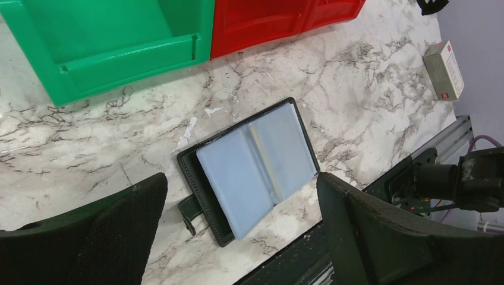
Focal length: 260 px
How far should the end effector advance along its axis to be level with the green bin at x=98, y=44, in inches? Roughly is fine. 4 inches
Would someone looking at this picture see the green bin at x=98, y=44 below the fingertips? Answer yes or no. no
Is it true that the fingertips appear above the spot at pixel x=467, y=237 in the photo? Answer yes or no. yes
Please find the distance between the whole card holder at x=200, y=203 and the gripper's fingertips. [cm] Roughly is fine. 11 centimetres
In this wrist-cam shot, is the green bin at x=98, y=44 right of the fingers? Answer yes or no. no
